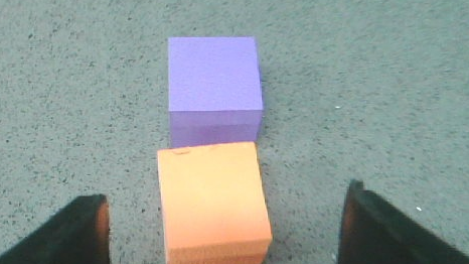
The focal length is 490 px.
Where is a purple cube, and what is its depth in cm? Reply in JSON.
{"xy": [215, 107], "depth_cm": 31.1}
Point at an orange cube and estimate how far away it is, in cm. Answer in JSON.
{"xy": [215, 215], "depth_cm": 27.3}
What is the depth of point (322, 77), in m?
0.404
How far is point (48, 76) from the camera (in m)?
0.389
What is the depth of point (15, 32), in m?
0.410
